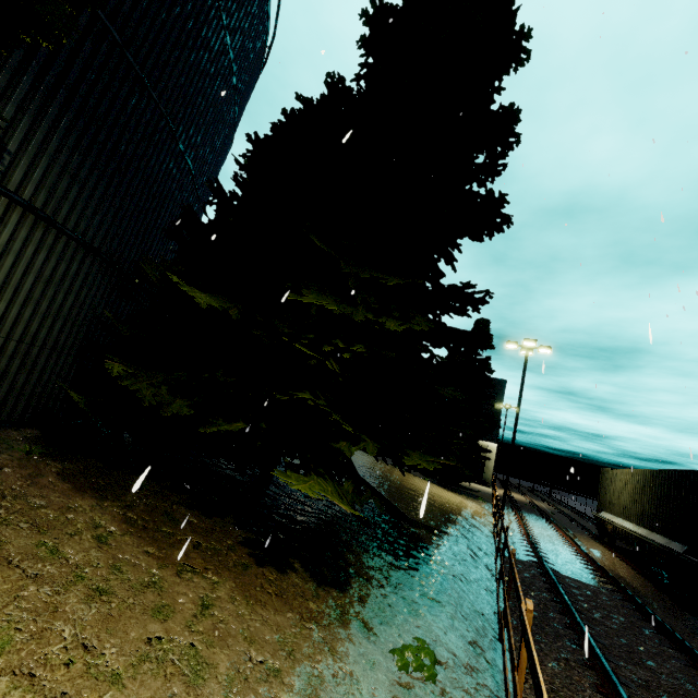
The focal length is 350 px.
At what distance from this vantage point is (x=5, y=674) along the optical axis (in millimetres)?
2168

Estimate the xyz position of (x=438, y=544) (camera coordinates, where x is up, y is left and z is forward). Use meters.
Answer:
(-4.59, -2.11, 8.19)

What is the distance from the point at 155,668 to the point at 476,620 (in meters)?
4.99

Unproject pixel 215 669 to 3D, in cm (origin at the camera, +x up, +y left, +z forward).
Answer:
(-261, 109, 284)

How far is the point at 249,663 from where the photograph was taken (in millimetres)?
3029

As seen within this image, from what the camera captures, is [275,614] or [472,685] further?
[472,685]

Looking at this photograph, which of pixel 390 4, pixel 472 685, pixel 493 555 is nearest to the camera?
pixel 472 685

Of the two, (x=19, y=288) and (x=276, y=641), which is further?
(x=19, y=288)

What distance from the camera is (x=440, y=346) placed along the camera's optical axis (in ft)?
23.5

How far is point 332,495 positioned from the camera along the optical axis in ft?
15.4

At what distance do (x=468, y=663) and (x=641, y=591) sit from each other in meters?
11.4

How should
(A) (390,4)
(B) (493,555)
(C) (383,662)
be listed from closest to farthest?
1. (C) (383,662)
2. (A) (390,4)
3. (B) (493,555)

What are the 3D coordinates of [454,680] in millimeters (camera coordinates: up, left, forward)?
(-3740, -1189, 3943)

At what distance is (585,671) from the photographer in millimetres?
5176

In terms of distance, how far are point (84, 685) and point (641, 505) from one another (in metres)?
19.6

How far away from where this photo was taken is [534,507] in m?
28.6

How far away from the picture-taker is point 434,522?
1045 centimetres

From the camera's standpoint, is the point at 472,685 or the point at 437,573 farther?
the point at 437,573

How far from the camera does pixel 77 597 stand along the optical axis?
2.93m

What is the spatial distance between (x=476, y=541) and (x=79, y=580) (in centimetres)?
1109

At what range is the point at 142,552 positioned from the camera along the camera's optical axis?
3.81 m

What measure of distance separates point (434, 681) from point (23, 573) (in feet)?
13.1

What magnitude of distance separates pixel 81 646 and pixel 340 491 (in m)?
3.41
